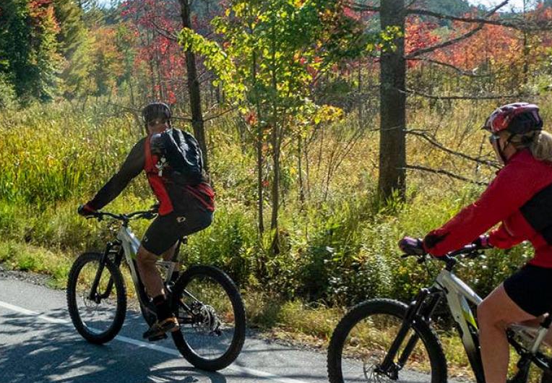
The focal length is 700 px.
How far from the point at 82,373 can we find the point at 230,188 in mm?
7028

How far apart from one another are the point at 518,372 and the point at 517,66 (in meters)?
8.48

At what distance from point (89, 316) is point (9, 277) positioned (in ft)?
10.1

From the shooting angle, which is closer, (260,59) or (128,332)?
(128,332)

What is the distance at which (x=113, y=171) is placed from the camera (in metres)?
13.5

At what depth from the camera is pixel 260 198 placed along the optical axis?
341 inches

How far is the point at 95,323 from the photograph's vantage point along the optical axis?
6.49m

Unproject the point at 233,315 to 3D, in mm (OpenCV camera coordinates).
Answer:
(-394, 1116, 6308)

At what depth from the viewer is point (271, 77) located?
809cm

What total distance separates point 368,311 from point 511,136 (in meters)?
1.41

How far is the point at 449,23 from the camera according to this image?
10286 mm

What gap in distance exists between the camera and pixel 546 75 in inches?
325

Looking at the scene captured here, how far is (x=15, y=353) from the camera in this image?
6.03 metres

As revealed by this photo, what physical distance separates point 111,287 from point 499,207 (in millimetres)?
3747

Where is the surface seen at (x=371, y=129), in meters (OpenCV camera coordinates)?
(1.28, -0.85, 9.83)

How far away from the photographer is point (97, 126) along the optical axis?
51.5 ft

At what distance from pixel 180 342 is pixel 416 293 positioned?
2721mm

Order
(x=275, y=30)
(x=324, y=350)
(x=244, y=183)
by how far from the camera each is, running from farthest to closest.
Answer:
(x=244, y=183)
(x=275, y=30)
(x=324, y=350)

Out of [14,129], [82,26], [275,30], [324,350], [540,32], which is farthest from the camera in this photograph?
[82,26]

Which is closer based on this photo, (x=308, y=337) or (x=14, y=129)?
(x=308, y=337)

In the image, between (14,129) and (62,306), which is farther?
(14,129)

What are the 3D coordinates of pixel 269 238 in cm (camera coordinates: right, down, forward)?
(-9, 58, 870)

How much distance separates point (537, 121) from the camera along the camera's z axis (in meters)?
3.91
